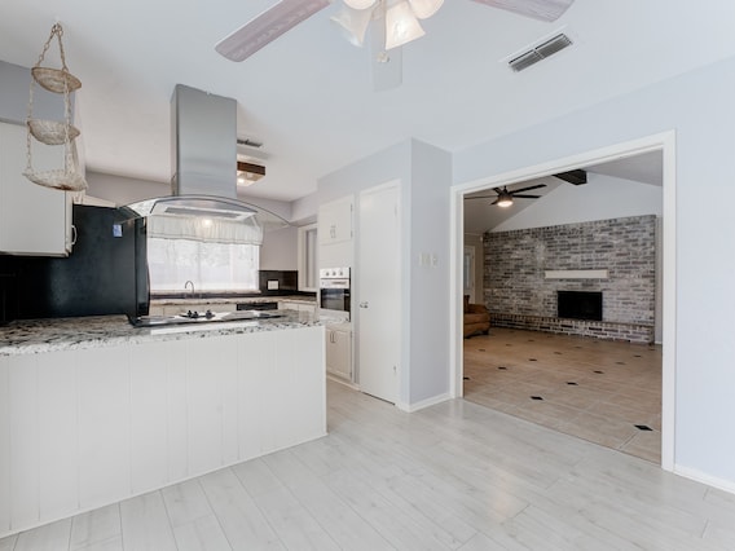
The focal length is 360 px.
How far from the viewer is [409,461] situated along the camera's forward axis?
2.49m

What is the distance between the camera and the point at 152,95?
8.28 feet

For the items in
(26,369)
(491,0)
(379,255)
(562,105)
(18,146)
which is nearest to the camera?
(491,0)

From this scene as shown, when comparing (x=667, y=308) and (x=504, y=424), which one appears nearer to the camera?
(x=667, y=308)

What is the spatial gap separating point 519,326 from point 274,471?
306 inches

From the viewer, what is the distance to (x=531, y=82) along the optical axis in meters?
2.47

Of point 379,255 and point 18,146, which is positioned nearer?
point 18,146

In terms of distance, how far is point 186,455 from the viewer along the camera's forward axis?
86.3 inches

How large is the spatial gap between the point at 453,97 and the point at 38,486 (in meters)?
3.44

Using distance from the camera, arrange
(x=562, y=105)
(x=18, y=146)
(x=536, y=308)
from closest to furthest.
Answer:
(x=18, y=146), (x=562, y=105), (x=536, y=308)

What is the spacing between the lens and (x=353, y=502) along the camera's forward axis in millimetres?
2018

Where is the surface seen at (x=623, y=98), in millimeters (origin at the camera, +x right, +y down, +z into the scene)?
(1785, -1240, 2621)

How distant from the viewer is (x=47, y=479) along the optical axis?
70.4 inches

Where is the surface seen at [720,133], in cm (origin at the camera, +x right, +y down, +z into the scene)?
(209, -84, 225)

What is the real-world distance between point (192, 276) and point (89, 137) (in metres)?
2.39

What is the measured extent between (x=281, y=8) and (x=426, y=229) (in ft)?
8.31

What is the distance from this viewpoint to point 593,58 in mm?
2211

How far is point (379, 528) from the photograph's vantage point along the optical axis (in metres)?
1.82

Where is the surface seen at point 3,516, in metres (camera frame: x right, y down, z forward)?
(-1.80, 1.19, 1.69)

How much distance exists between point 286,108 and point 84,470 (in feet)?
8.80

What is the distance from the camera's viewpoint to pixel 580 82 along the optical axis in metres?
2.47

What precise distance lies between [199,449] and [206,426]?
14cm

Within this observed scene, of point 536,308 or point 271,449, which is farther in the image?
point 536,308
